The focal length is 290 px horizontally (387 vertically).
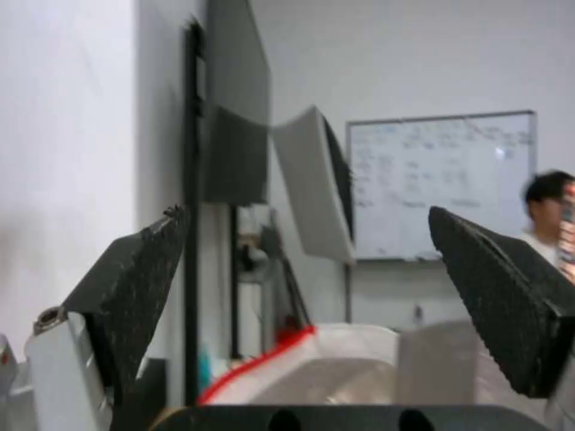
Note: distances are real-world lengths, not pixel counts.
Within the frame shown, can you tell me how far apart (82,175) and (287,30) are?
2630mm

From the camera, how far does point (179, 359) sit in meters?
1.016

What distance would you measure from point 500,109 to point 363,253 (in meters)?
1.598

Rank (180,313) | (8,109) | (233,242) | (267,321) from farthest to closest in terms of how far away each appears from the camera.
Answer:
(267,321) → (233,242) → (180,313) → (8,109)

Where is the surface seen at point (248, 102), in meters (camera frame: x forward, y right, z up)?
(1.242, -0.172, 0.364)

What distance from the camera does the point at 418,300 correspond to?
288.5 centimetres

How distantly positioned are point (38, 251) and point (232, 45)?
74.8 centimetres

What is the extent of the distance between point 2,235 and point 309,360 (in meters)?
0.940

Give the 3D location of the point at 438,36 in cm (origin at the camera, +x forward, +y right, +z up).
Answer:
(272.2, 140.0, 127.3)

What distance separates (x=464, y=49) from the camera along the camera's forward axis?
2.690 metres

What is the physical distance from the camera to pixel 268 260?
2.394 m

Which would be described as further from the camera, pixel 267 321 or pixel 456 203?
pixel 456 203

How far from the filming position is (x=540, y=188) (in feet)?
5.300

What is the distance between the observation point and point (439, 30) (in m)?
2.721

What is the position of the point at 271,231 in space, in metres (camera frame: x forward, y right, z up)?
(2.775, -0.168, -0.108)

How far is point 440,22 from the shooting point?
2.720 metres

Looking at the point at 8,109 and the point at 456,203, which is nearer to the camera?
the point at 8,109

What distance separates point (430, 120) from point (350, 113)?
0.726 metres

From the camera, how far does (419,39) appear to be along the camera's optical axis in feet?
9.017

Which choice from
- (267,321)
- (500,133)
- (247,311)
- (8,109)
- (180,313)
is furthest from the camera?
(500,133)

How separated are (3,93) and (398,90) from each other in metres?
2.775

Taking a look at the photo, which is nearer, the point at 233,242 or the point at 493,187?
the point at 233,242

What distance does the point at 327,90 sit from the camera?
288.6cm
